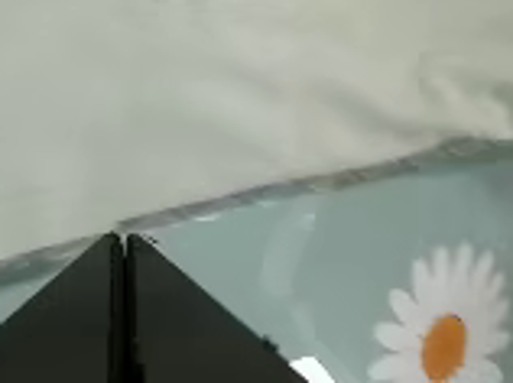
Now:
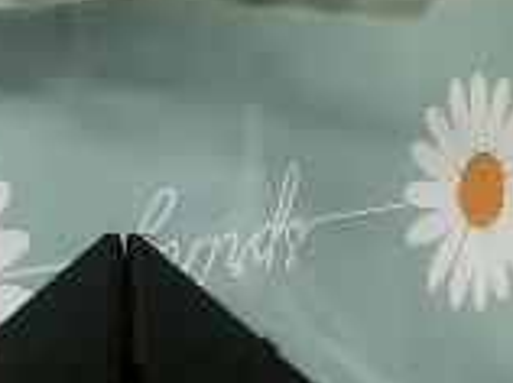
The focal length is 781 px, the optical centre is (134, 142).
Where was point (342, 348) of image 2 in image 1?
out of view
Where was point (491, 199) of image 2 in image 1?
[459, 357]
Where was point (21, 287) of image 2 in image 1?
out of view
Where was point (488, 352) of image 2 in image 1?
out of view
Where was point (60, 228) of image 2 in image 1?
out of view
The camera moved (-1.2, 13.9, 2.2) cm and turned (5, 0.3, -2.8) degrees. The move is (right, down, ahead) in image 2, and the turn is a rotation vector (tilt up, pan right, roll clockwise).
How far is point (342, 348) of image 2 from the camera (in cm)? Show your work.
Same point in image 1: out of view, so can't triangulate
Estimated depth: about 35.4 cm
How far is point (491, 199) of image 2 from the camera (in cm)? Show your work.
Same point in image 1: (459, 357)
Lens distortion: small
With the camera's turn undone = (459, 357) rotated by (-5, -0.3, 2.8) degrees = (451, 448)
Shift in y = 448 - 199 = 249 px
Pixels from centre = 448 - 142 = 306 px
Depth = (focal length * move down - pixels from centre * move ahead) / shift = (781 * 13.9 - 306 * 2.2) / 249 = (10855.9 - 673.2) / 249 = 10182.7 / 249 = 40.9 cm
